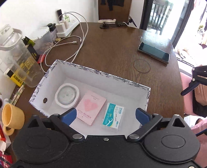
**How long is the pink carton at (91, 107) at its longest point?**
0.090 m

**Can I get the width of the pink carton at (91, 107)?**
0.064 m

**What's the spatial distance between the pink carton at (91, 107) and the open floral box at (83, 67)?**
0.112 m

